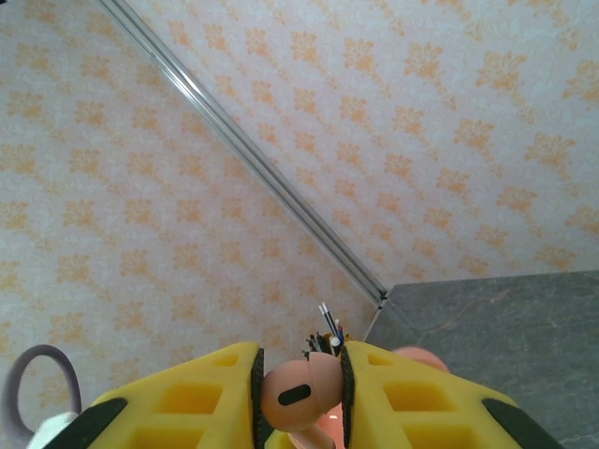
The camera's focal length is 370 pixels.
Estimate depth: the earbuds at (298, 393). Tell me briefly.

It's about 8.3 centimeters away.

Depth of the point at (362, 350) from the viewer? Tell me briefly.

8.3 centimeters.

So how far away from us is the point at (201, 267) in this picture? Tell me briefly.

Maybe 72.0 centimeters.

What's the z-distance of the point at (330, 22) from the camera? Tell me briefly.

51.3 centimeters from the camera.

